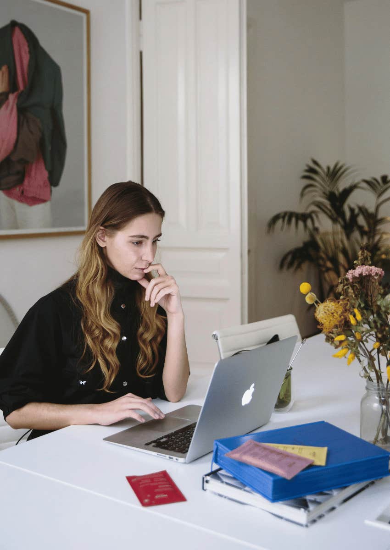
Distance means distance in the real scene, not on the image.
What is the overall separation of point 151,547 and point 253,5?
4.46 meters

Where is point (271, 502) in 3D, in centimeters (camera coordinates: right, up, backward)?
(12, -37, -101)

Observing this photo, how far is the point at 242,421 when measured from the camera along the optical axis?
137 cm

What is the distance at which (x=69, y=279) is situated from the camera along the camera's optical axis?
71.7 inches

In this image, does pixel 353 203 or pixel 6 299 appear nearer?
pixel 6 299

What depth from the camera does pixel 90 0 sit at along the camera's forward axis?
372 centimetres

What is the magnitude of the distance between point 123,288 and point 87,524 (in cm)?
89

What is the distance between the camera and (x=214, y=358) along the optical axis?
12.9ft

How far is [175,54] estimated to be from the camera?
151 inches

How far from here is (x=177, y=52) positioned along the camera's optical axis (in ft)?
12.6

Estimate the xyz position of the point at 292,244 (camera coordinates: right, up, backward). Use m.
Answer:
(0.86, 0.27, -5.50)

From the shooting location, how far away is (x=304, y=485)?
102cm

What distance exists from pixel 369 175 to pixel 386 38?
1.25 metres

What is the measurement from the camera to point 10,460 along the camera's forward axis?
4.22 feet

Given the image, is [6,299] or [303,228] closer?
[6,299]

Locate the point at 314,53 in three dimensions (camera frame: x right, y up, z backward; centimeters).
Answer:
(107, 197, -559)

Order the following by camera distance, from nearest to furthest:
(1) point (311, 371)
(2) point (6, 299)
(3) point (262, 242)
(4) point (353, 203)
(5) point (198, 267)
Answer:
(1) point (311, 371), (2) point (6, 299), (5) point (198, 267), (3) point (262, 242), (4) point (353, 203)

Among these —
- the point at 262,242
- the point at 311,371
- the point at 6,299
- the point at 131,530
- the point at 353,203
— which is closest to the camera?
the point at 131,530

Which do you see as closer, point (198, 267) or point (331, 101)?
point (198, 267)

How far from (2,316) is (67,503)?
231cm

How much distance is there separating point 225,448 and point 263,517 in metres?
0.14

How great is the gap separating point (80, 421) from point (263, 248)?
143 inches

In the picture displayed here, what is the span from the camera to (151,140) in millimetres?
3969
